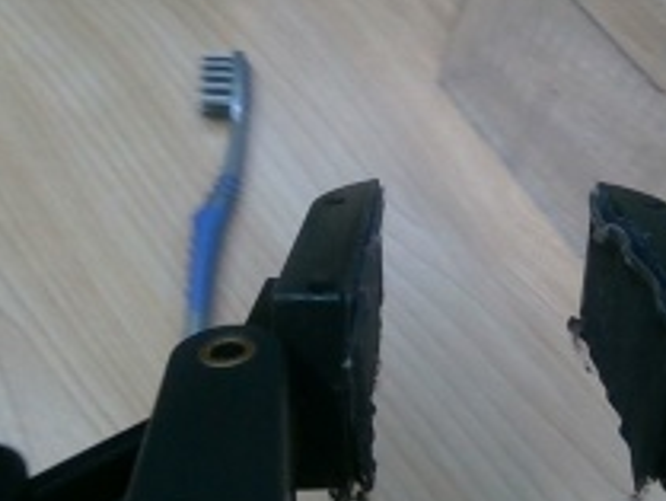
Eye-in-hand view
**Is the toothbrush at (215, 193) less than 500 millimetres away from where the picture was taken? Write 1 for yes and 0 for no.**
1

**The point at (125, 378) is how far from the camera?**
219 millimetres

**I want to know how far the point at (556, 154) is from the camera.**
234 millimetres

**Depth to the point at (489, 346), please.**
233 millimetres

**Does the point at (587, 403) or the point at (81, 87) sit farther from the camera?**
the point at (81, 87)

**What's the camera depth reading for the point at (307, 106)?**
269 millimetres

